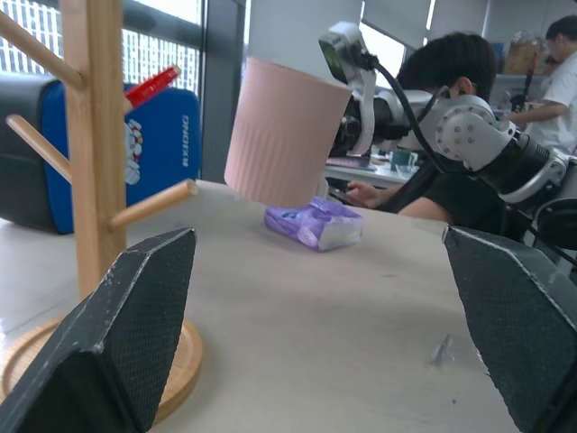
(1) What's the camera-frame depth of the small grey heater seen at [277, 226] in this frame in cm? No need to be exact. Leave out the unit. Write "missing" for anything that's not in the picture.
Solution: missing
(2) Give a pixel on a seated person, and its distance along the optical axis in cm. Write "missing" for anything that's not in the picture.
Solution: [453, 65], 80 cm
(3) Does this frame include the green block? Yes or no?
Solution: No
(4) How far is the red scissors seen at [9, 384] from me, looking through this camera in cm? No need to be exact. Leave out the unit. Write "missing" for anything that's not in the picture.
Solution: missing
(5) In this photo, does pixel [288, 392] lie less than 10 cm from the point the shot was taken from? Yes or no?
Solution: No
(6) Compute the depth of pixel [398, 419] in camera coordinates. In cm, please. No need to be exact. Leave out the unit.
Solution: 22
